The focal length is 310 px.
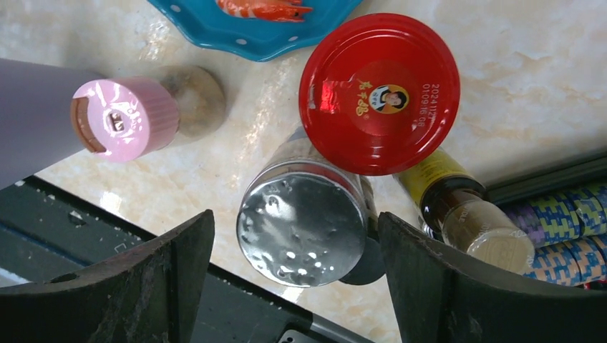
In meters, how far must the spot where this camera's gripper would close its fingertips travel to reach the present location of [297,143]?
0.04

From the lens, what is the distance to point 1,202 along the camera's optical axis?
317 mm

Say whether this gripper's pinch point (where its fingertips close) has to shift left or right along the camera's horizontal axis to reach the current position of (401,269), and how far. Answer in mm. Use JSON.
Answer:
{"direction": "right", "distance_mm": 40}

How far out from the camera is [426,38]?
0.12m

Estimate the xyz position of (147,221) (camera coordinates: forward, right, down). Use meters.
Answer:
(0.314, -0.159, 0.049)

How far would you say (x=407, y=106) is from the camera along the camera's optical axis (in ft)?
0.41

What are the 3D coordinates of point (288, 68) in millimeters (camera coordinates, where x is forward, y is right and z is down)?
(254, -12, -87)

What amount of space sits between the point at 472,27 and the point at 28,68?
312mm

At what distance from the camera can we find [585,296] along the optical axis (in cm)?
4.3

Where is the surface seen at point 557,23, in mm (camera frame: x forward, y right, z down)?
(227, 188, -111)

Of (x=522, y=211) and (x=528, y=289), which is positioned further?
(x=522, y=211)

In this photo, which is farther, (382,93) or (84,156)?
(84,156)

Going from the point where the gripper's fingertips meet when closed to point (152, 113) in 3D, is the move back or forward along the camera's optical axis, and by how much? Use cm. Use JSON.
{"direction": "forward", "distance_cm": 2.0}

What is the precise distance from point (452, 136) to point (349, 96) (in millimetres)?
172

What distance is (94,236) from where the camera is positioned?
1.056 ft

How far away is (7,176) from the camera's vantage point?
0.579 ft

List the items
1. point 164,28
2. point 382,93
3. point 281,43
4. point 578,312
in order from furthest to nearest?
point 164,28 → point 281,43 → point 382,93 → point 578,312

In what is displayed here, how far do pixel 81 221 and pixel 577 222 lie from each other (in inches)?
17.44

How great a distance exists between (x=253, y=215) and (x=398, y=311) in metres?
0.07

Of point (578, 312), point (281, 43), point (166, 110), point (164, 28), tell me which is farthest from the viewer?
point (164, 28)

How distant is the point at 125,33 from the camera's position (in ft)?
0.84

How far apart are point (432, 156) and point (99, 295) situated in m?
0.19

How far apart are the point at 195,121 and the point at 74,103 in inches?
3.99

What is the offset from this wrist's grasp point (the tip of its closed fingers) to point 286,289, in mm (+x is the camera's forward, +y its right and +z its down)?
(176, -14, 102)

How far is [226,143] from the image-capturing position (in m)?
0.28

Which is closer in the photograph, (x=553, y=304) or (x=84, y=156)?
(x=553, y=304)

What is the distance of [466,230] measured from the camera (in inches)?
5.16
